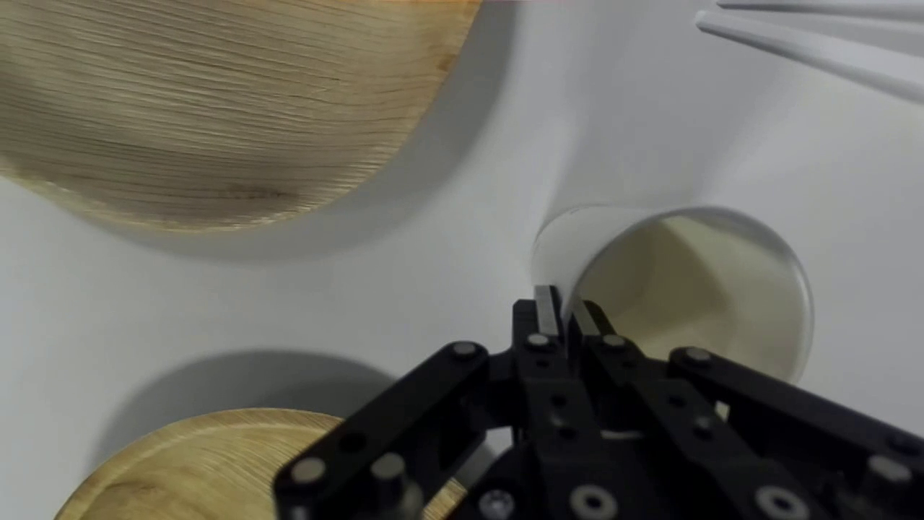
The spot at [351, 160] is 2.3 cm above the table.
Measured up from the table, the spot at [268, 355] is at 0.0 cm.
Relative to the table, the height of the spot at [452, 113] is 0.0 cm.
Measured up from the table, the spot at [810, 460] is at 13.6 cm.
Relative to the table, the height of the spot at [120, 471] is 2.4 cm.
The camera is 22.3 cm above the table.
